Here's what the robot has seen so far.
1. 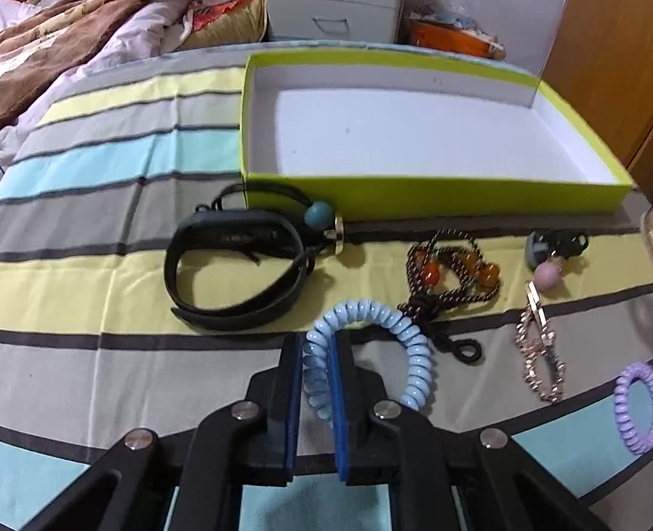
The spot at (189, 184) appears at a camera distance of 18.3 cm.
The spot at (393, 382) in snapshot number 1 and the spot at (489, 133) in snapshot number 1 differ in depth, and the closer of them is the spot at (393, 382) in snapshot number 1.
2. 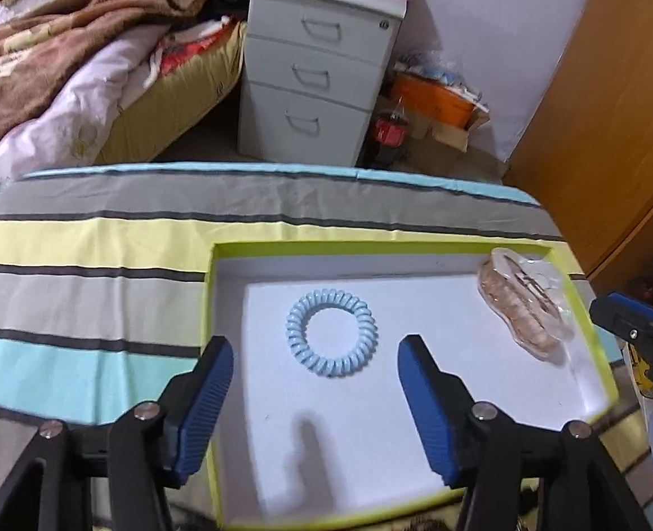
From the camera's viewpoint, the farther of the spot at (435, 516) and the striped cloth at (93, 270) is the striped cloth at (93, 270).
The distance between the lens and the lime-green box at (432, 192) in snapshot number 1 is 16.1 cm.
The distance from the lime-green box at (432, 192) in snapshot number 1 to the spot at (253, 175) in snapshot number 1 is 8.5 cm.
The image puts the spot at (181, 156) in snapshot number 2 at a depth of 98.3 cm.
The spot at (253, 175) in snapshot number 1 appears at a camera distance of 14.1 cm.
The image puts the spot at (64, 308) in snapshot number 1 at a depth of 13.4 cm.
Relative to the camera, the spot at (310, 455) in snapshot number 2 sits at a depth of 15.8 cm.
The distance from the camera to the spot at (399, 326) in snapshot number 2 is 21.7 cm.
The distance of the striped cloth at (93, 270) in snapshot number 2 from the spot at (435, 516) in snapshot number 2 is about 25.7 cm.
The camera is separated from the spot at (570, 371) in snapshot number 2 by 22.4 cm.
